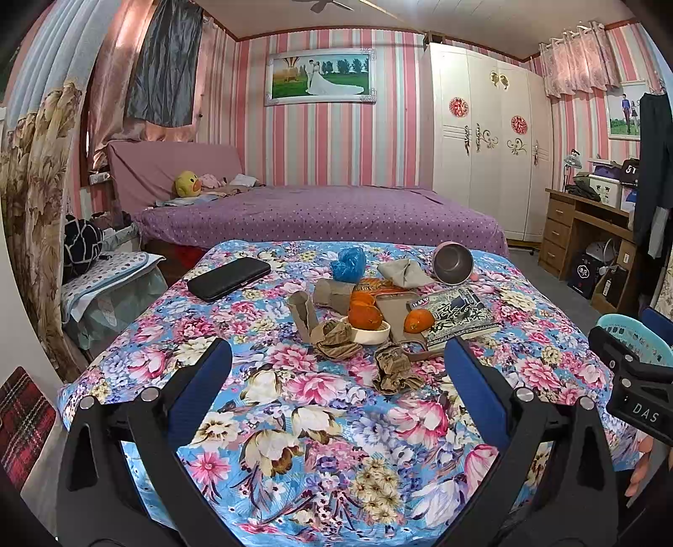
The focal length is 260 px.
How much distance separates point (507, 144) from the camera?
2.067 m

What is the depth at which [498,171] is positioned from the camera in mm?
2186

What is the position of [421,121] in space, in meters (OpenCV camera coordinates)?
(0.988, -1.688, 2.550)

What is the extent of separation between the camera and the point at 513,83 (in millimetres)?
1783

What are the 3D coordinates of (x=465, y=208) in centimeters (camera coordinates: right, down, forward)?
(74.0, -33.9, 133.3)

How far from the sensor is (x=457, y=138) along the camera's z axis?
2.122m

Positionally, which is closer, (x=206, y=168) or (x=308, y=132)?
(x=206, y=168)

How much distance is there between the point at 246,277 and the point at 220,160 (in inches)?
102.73

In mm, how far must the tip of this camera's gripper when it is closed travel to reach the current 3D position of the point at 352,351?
152

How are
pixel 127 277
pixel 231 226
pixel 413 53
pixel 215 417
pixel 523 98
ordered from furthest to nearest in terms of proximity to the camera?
pixel 413 53, pixel 523 98, pixel 231 226, pixel 127 277, pixel 215 417

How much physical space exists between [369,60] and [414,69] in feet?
1.795

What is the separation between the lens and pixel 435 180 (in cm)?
229.3

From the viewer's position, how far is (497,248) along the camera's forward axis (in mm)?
1085

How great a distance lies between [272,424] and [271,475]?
5.0 cm

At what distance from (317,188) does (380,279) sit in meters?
1.953

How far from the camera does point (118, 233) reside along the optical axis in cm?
102.4

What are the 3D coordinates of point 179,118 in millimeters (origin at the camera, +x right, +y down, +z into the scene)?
(-1273, -1216, 1572)

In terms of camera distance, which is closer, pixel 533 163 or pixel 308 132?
pixel 533 163

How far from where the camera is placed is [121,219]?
1117 millimetres

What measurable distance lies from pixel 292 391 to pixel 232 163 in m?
3.090

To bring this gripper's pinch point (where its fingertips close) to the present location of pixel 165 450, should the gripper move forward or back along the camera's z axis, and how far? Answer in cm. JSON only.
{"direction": "back", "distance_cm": 9.0}

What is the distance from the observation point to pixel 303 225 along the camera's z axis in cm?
115.8

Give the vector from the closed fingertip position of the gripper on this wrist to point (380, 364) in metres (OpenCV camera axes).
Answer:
(0.041, 0.055, 0.098)

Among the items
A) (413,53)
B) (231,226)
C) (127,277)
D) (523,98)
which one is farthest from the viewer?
(413,53)

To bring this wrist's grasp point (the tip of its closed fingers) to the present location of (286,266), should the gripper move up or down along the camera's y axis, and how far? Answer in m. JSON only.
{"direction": "up", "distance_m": 0.039}

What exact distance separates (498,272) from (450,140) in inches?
87.15

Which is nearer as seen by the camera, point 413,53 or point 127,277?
point 127,277
